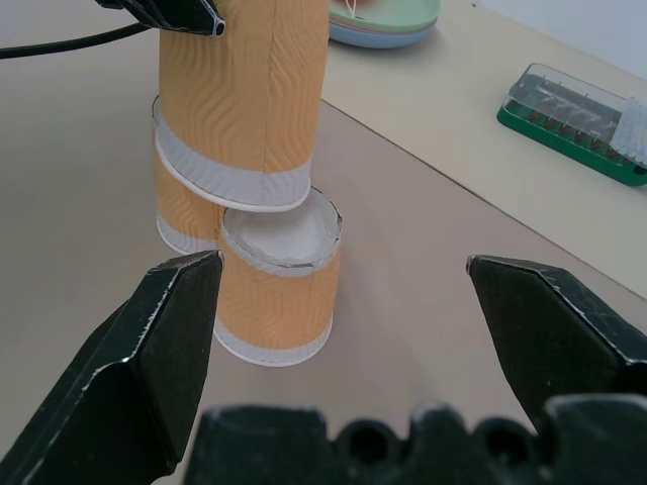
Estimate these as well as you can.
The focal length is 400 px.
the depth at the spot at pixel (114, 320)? 0.064 m.
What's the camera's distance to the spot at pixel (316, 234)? 0.180 m.
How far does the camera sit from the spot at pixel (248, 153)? 0.163 m.
